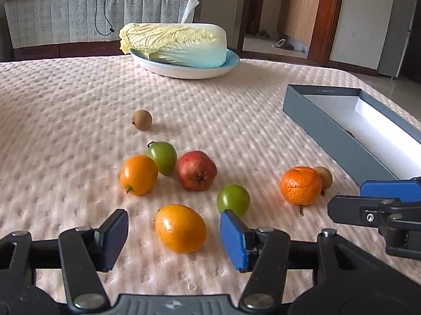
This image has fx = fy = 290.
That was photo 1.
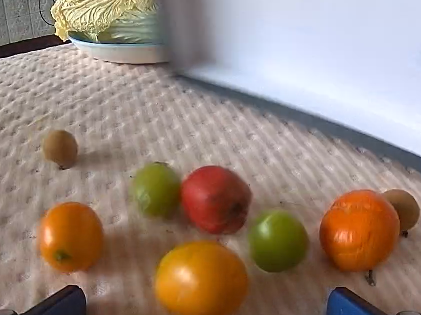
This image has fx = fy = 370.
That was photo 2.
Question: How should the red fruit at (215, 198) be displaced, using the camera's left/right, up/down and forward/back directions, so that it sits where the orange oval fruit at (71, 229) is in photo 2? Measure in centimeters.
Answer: Left: 6.2 centimeters / down: 1.4 centimeters / back: 1.7 centimeters

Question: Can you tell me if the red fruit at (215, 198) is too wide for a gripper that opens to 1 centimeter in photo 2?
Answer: Yes

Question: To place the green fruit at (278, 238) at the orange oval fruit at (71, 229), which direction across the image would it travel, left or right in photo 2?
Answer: Left

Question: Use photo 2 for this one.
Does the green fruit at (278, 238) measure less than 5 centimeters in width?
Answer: Yes

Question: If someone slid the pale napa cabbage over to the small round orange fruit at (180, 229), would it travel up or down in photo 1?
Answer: Down

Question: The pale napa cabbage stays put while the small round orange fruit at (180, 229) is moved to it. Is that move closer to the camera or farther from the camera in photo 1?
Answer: Farther

